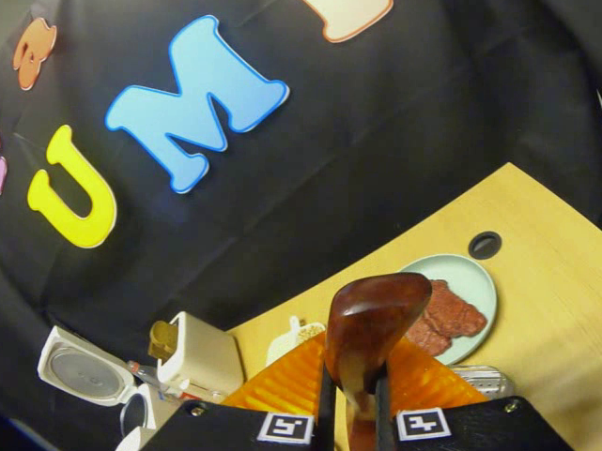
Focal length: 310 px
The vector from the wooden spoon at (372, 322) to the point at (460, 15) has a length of 62.6 centimetres.
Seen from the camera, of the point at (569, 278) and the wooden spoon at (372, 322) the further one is the point at (569, 278).
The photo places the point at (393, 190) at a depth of 60.2 centimetres.
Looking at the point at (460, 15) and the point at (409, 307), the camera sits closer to the point at (409, 307).
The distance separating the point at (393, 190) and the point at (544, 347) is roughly 45.3 centimetres.
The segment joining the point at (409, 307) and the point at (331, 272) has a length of 65.3 centimetres.
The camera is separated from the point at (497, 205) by 41.6 centimetres.
